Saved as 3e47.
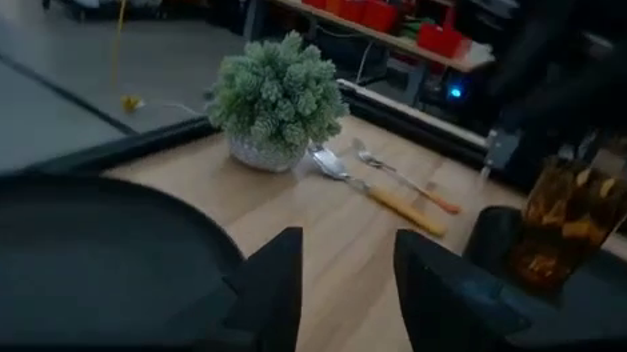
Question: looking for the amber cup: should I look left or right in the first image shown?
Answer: Right

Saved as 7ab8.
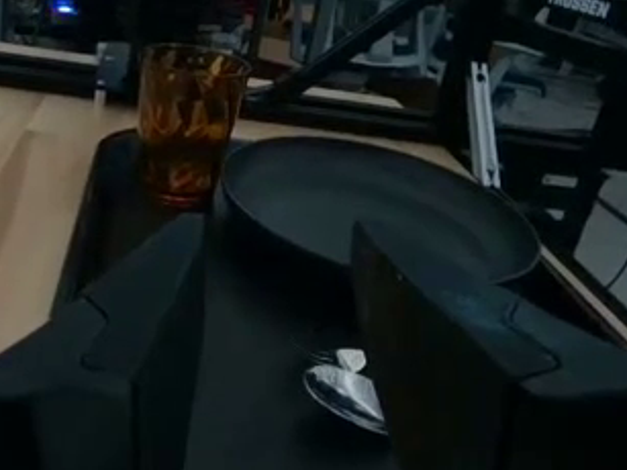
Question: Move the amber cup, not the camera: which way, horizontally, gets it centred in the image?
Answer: Right

